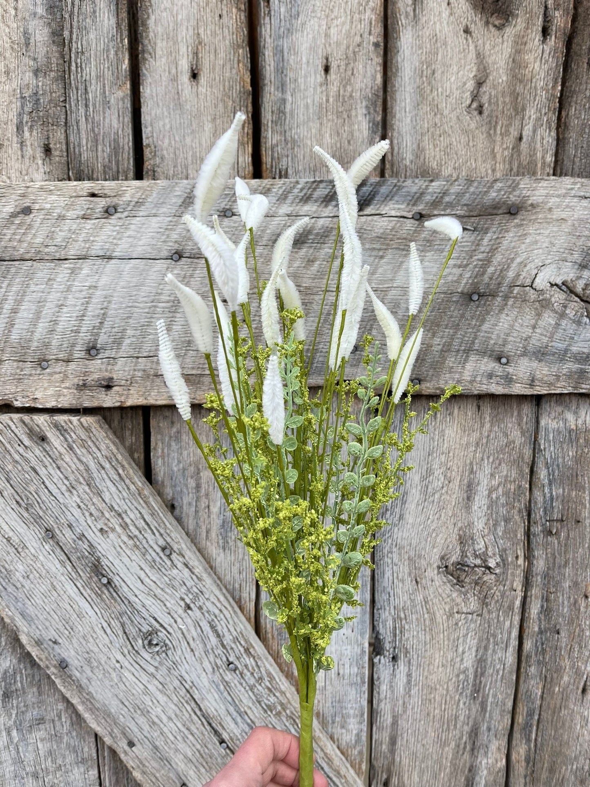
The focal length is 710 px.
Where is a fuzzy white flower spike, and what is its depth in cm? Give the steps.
Pixel: (216, 169)
Edges: (197, 219), (241, 112)
Span in pixels = √((241 − 197)² + (219 − 112)²) = 116 px
Real span ≈ 10.5 cm
Depth = focal length × real span / span in pixels = 710 × 10.5 / 116 = 64.3 cm
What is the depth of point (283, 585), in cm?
71.8
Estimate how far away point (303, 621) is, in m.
0.760
